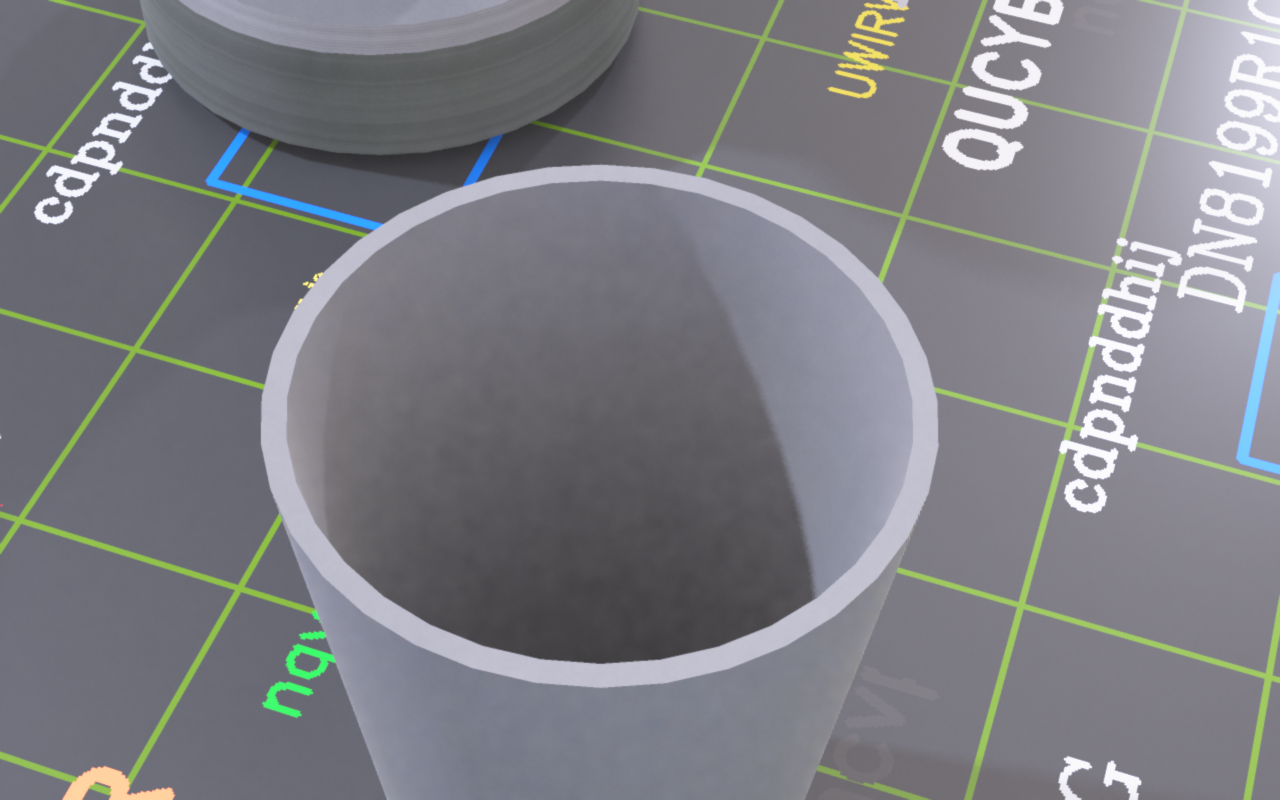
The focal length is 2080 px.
The cup @ (598, 485) — depth?

about 0.313 metres

Depth of the spot at (485, 1) from the viewer?

about 0.417 metres

So how far is the cup @ (598, 485) from the spot at (775, 119)?

about 0.158 metres

depth from camera for the spot at (510, 660)

about 0.225 metres

For this image, determine the depth of the spot at (206, 788).

about 0.341 metres

